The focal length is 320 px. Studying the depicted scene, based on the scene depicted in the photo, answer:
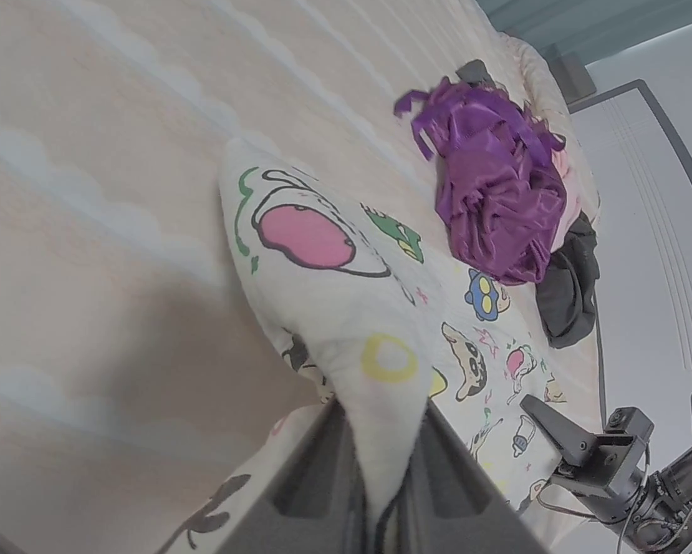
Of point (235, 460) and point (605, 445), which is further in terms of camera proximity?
point (605, 445)

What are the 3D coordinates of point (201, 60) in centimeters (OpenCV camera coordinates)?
(-8.6, -12.0, 15.2)

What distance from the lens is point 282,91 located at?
0.190m

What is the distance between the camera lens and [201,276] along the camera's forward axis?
14.5cm

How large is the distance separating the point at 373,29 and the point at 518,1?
4.371 feet

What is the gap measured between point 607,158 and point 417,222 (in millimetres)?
1131

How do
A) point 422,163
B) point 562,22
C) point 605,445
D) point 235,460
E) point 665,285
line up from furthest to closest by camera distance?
1. point 562,22
2. point 665,285
3. point 422,163
4. point 605,445
5. point 235,460

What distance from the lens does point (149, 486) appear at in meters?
0.110

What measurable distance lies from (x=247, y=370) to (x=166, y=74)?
6.14 inches

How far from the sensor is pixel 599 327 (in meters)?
0.760

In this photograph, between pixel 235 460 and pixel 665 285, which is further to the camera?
pixel 665 285

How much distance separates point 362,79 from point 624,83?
1.496 metres

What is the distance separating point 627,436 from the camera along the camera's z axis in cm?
18.9

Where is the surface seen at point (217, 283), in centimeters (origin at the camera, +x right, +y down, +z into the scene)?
(-6.1, 0.4, 15.0)

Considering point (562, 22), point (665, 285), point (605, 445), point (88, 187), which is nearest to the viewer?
point (88, 187)

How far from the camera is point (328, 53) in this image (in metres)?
0.227

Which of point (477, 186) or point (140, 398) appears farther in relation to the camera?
point (477, 186)

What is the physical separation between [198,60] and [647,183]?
123.7cm

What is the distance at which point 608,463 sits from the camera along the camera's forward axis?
0.612ft

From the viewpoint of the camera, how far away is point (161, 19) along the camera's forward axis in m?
0.135

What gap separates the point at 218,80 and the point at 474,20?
2.663 ft

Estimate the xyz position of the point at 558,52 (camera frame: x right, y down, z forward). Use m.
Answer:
(1.041, -1.083, 1.141)

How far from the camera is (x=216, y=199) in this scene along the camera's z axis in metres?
0.154
